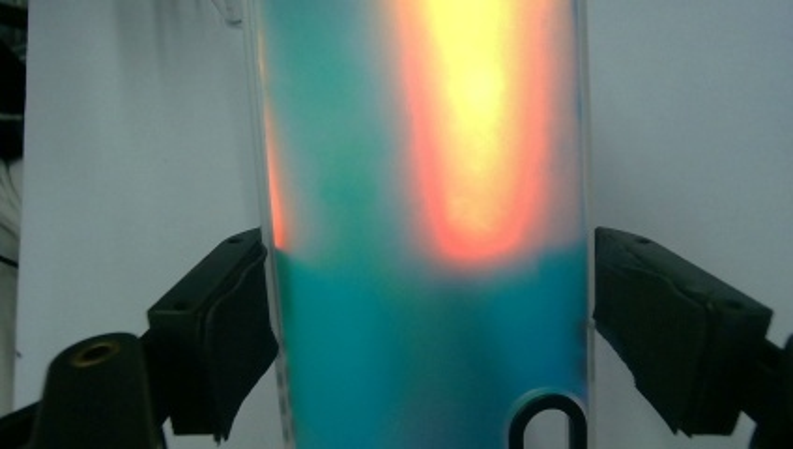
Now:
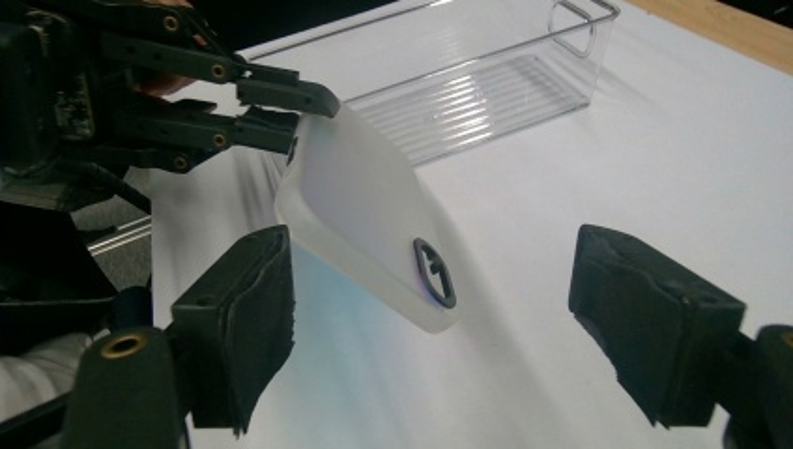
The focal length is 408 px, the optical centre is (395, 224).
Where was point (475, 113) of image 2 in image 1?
out of view
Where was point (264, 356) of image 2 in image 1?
on the gripper
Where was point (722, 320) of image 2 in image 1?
on the gripper
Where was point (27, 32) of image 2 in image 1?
out of view
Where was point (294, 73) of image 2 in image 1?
moved
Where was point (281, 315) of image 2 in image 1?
on the gripper
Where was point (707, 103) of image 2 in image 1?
out of view
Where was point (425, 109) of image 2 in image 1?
out of view
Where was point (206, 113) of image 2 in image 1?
moved
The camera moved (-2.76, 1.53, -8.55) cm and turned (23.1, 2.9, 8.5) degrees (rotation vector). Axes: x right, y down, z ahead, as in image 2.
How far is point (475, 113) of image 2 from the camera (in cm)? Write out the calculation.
In image 1: out of view, so can't triangulate
Depth ~ 33.8 cm
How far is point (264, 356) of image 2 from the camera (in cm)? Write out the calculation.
In image 1: it moves with the camera, so can't triangulate
Depth ~ 7.7 cm
